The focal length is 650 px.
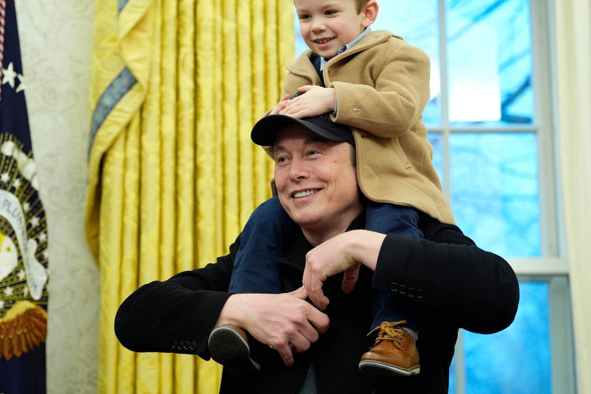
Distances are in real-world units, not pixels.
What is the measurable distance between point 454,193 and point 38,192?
6.28 feet

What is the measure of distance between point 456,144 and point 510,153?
28cm

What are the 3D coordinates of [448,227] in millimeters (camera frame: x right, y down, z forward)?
(356, 72, 1521)

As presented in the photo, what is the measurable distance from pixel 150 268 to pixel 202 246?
8.7 inches

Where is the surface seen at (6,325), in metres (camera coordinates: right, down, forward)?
(-1.05, 0.47, 2.37)

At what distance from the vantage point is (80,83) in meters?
2.86

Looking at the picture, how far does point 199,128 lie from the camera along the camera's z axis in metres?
2.74

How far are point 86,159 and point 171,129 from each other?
429mm

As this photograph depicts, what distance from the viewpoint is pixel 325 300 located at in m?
1.38

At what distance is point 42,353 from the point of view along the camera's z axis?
2.42 meters

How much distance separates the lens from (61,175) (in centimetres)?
280

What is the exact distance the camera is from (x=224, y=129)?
109 inches

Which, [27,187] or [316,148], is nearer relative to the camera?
[316,148]

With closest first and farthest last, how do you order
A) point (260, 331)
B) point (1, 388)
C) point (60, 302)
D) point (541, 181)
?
point (260, 331), point (1, 388), point (60, 302), point (541, 181)

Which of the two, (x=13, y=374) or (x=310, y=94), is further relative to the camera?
(x=13, y=374)

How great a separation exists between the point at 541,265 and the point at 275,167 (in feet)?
6.62

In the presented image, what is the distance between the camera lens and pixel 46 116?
283cm

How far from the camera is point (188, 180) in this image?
106 inches

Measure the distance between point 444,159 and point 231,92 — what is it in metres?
1.12

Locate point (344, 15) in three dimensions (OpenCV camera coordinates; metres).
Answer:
(0.12, -0.45, 1.60)

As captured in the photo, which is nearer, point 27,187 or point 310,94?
point 310,94

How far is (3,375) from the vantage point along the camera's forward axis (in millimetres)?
2331

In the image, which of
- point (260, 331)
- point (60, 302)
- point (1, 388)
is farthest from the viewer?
point (60, 302)
